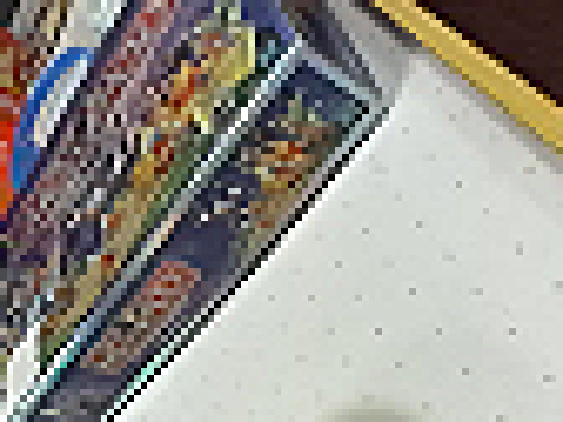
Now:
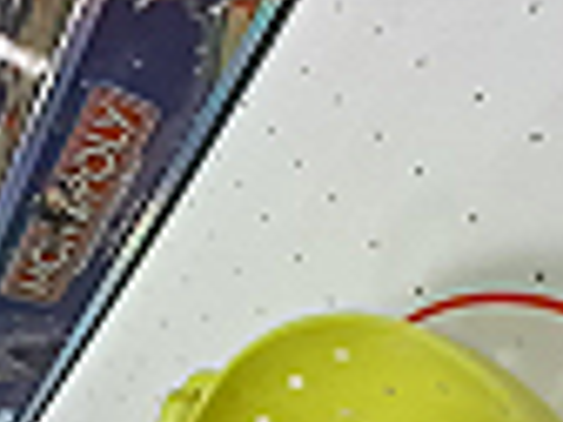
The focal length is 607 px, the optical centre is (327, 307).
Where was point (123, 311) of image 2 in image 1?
[159, 386]
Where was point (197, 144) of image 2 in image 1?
[225, 291]
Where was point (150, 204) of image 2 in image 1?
[189, 322]
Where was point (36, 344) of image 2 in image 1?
[97, 400]
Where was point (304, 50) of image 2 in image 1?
[298, 255]
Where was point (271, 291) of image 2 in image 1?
[259, 404]
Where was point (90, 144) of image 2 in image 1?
[156, 288]
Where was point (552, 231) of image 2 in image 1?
[403, 420]
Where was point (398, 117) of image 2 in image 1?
[342, 323]
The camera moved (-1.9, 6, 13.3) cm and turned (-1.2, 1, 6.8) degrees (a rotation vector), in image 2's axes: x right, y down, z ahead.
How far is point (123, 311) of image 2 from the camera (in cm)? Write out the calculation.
Same point in image 1: (159, 386)
Lens distortion: small
With the camera's turn undone = (159, 386) rotated by (1.2, -1, -6.8) degrees = (158, 393)
Parallax in y = 393 − 311 = 82 px
Pixels from centre = 393 − 307 = 86 px
Depth = (focal length × move down − pixels from centre × move ahead) ÷ parallax = (607 × 6 − 86 × 13.3) ÷ 82 = (3642 − 1143.8) ÷ 82 = 2498.2 ÷ 82 = 30.5 cm
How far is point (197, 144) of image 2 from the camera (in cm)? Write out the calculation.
Same point in image 1: (225, 291)
Lens distortion: small
With the camera's turn undone = (225, 291) rotated by (1.2, -1, -6.8) degrees = (212, 291)
Parallax in y = 291 − 144 = 147 px
Pixels from centre = 291 − 307 = -16 px
Depth = (focal length × move down − pixels from centre × move ahead) ÷ parallax = (607 × 6 − (-16) × 13.3) ÷ 147 = (3642 − (-212.8)) ÷ 147 = 3854.8 ÷ 147 = 26.2 cm
